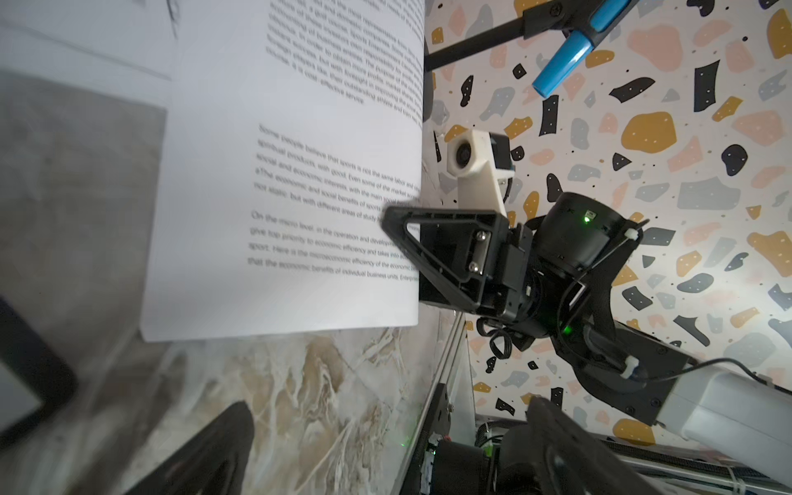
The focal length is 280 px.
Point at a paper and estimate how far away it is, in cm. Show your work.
Location: (293, 148)
Edge pixels: (160, 168), (420, 172)
Span in pixels = sqrt((420 - 160)^2 + (172 - 168)^2) = 260 px
Physical span ≈ 13.8 cm
Depth = focal length * physical span / span in pixels = 280 * 13.8 / 260 = 14.9 cm
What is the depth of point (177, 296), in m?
0.100
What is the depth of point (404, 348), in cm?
27.8
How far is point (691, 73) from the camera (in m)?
0.368
